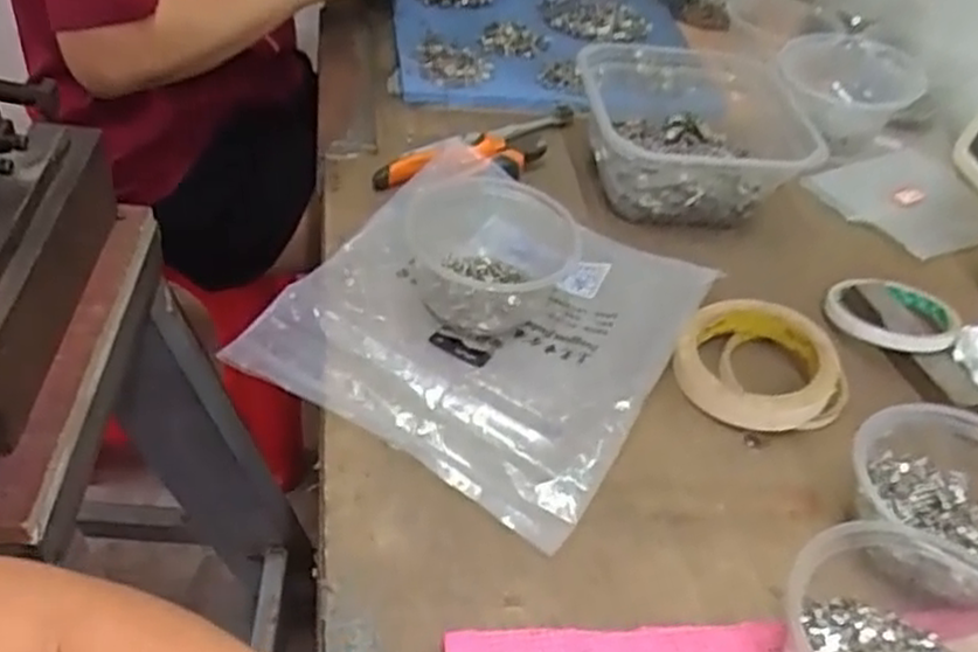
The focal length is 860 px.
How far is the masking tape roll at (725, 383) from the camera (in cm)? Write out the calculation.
Opposite edges: (672, 367), (842, 367)
Real size ≈ 11.1 cm
Size in pixels = 842 - 672 = 170 px
Distance from the camera = focal length * real size / size in pixels = 860 * 11.1 / 170 = 56.2 cm
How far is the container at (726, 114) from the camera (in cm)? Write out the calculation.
Opposite edges: (589, 145), (826, 145)
Real size ≈ 19.9 cm
Size in pixels = 826 - 589 = 237 px
Distance from the camera = focal length * real size / size in pixels = 860 * 19.9 / 237 = 72.2 cm
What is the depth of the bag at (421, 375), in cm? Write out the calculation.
Opposite edges: (285, 289), (603, 480)
Real size ≈ 24.8 cm
Size in pixels = sqrt((603 - 285)^2 + (480 - 289)^2) = 371 px
Distance from the camera = focal length * real size / size in pixels = 860 * 24.8 / 371 = 57.5 cm
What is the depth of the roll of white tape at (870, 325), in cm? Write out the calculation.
Opposite edges: (824, 295), (958, 335)
Real size ≈ 10.0 cm
Size in pixels = sqrt((958 - 824)^2 + (335 - 295)^2) = 140 px
Distance from the camera = focal length * real size / size in pixels = 860 * 10.0 / 140 = 61.4 cm
